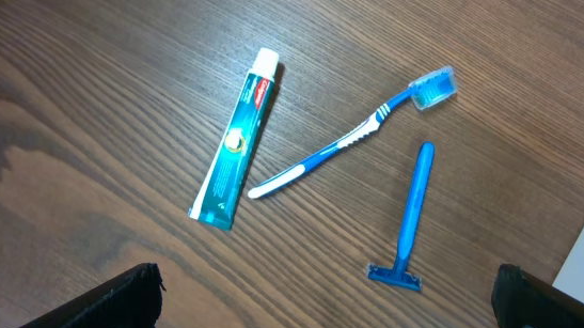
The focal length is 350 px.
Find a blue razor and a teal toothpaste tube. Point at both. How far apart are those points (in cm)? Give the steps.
Blue razor: at (394, 276), depth ≈ 26.0 cm
Teal toothpaste tube: at (214, 206), depth ≈ 27.2 cm
Difference across the image ≈ 14.8 cm
Depth difference = 27.2 − 26.0 = 1.2 cm
Straight-line distance = √(difference across the image² + depth difference²) = √(14.8² + 1.2²) = 14.8 cm
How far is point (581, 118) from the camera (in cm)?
28.0
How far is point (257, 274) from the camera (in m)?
0.274
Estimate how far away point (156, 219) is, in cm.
27.8
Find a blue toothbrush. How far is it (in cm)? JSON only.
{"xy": [431, 89], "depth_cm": 27.3}
